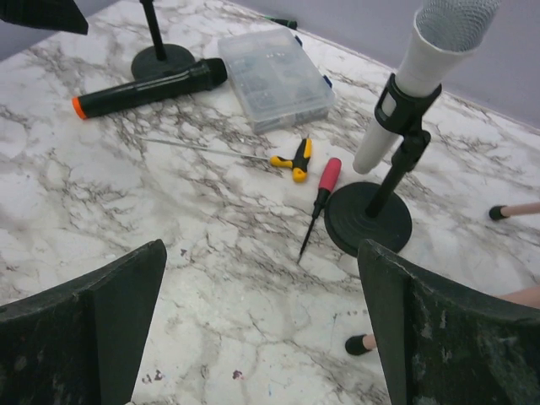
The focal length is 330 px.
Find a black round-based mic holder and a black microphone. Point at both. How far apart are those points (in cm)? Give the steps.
Black round-based mic holder: at (349, 225), depth ≈ 41.2 cm
Black microphone: at (205, 75), depth ≈ 52.9 cm
Gap across the image ≈ 31.0 cm
Depth gap = 52.9 − 41.2 = 11.7 cm
Total distance = √(gap across the image² + depth gap²) = √(31.0² + 11.7²) = 33.1 cm
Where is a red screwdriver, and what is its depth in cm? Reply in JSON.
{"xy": [329, 179], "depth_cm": 44.7}
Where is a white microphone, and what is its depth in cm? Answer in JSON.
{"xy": [449, 27], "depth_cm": 20.8}
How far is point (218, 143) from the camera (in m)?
0.50
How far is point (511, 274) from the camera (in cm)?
40.4
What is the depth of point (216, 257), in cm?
40.2
